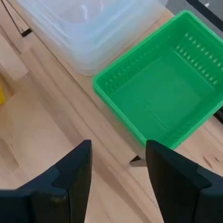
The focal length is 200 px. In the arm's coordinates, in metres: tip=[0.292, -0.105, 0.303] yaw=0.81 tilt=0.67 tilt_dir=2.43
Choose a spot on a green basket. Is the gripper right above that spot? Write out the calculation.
Green basket: pixel (175, 87)
Going straight down, the gripper lands at: (113, 168)
Gap right in the image ~ 0.084 m
Gap up in the image ~ 0.100 m
Image right, in the arm's axes = (cos(yaw), sin(yaw)) = (cos(0.81), sin(0.81)) = (0.689, 0.724)
Image up, in the arm's axes = (-sin(yaw), cos(yaw)) = (-0.724, 0.689)
Move = gap right * image right + gap up * image up = 0.084 * (0.689, 0.724) + 0.100 * (-0.724, 0.689) = (-0.015, 0.130) m
Target = tip + move = (0.292, -0.105) + (-0.015, 0.130) = (0.277, 0.025) m
Length of the move = sqrt((-0.015)**2 + 0.130**2) = 0.131 m
Lined up (within 0.02 m)? 0.131 >= 0.02, so no
